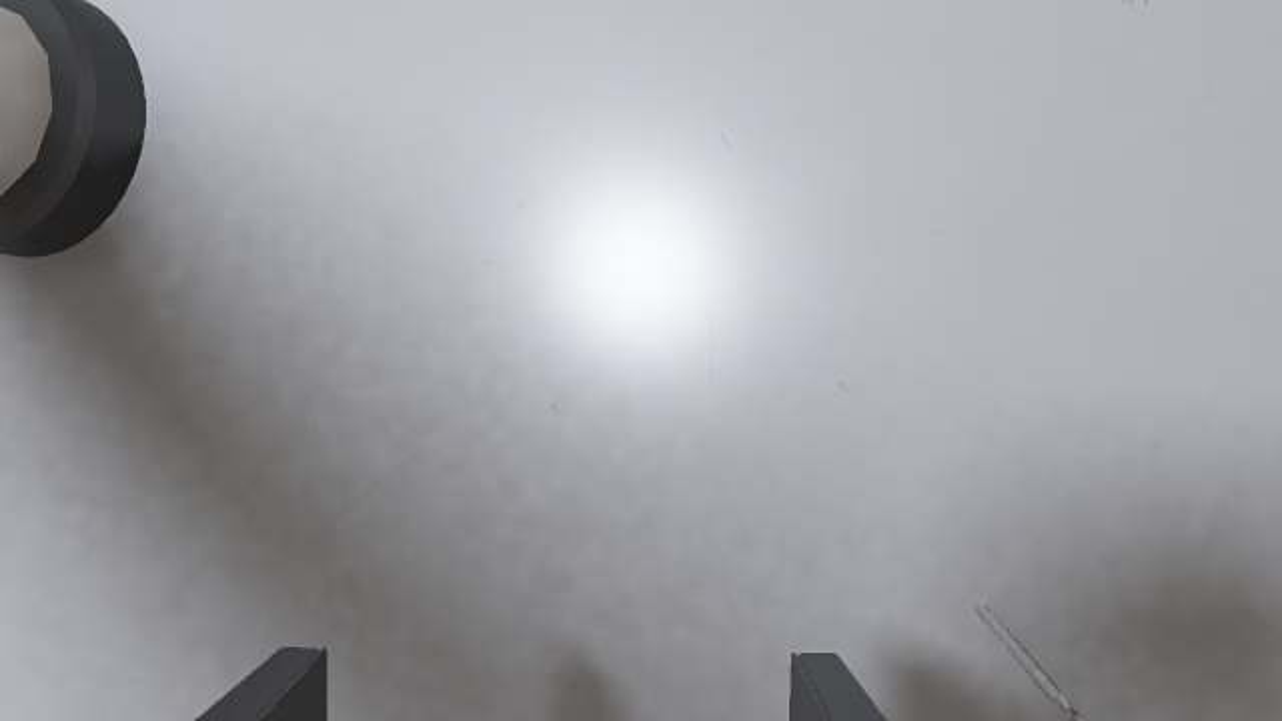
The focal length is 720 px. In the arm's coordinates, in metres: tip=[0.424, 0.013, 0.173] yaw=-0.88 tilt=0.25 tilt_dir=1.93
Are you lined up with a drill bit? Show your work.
Drill bit: pixel (1024, 659)
Going straight down, the gripper lands at: (658, 570)
Gap right in the picture ~ 0.090 m
Gap up in the picture ~ -0.013 m
Picture right, in the arm's axes = (cos(yaw), sin(yaw)) = (cos(-0.88), sin(-0.88)) = (0.637, -0.771)
Picture up, in the arm's axes = (-sin(yaw), cos(yaw)) = (0.771, 0.637)
Move = gap right * picture right + gap up * picture up = 0.090 * (0.637, -0.771) + (-0.013) * (0.771, 0.637) = (0.047, -0.078) m
New position = tip + move = (0.424, 0.013) + (0.047, -0.078) = (0.471, -0.065) m
Length of the move = sqrt(0.047**2 + (-0.078)**2) = 0.091 m
Lined up (within 0.02 m)? 0.091 >= 0.02, so no
